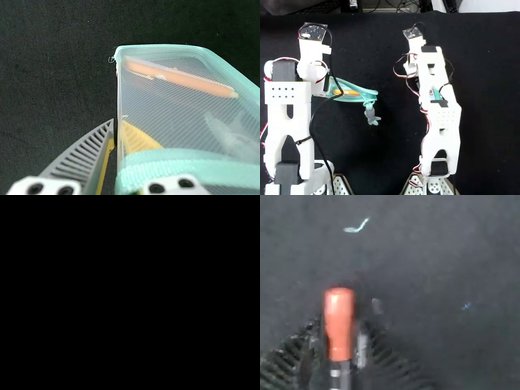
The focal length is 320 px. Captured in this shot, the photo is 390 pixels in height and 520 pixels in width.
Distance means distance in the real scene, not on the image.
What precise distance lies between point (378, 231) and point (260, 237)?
0.144ft

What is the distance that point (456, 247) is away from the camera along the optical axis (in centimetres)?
12.3

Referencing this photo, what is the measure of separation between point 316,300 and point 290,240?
2.5 cm

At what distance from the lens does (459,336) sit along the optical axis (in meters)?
0.133

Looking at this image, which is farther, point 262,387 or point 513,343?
point 513,343

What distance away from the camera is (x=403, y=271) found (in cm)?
12.3

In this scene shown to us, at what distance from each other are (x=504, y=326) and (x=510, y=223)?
0.041m

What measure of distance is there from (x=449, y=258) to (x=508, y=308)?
3.2 centimetres

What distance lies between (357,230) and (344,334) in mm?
39

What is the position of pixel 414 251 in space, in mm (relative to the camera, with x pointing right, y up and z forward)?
(9, 15, 121)

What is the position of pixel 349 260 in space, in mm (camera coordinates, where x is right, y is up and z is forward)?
(-15, 12, 119)

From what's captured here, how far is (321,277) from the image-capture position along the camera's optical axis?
0.393 feet

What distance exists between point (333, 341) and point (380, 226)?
0.046m

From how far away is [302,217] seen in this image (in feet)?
0.370

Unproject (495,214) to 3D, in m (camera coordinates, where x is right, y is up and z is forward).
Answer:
(0.038, 0.029, 0.121)

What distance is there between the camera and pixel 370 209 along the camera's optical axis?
0.115 m

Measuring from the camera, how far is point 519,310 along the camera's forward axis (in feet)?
0.437

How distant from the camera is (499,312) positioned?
0.132 meters

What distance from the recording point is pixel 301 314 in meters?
0.123

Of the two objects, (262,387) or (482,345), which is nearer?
(262,387)
